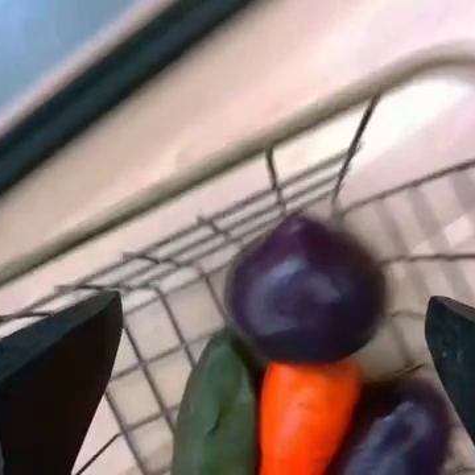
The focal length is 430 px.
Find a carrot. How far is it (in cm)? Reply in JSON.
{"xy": [300, 412], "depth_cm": 17.6}
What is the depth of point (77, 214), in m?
0.229
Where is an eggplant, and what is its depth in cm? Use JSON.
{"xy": [304, 286], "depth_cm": 16.4}
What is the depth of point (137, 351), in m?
0.228
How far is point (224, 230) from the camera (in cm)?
22.0
